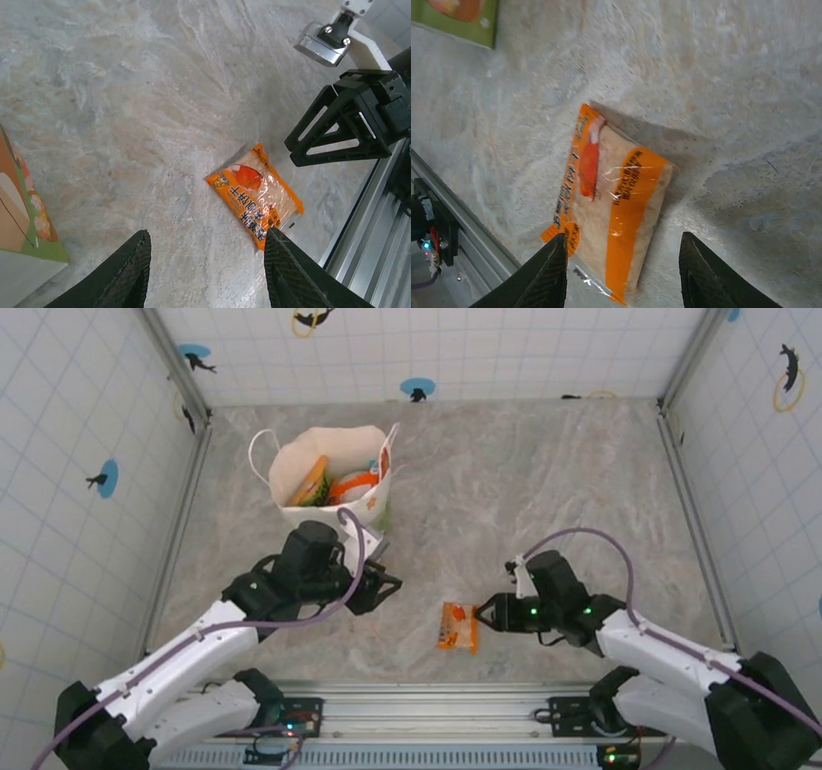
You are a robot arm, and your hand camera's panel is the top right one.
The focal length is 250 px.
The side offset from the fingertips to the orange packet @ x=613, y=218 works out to 0.5 cm left.
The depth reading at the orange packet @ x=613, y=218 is 12.1 cm.
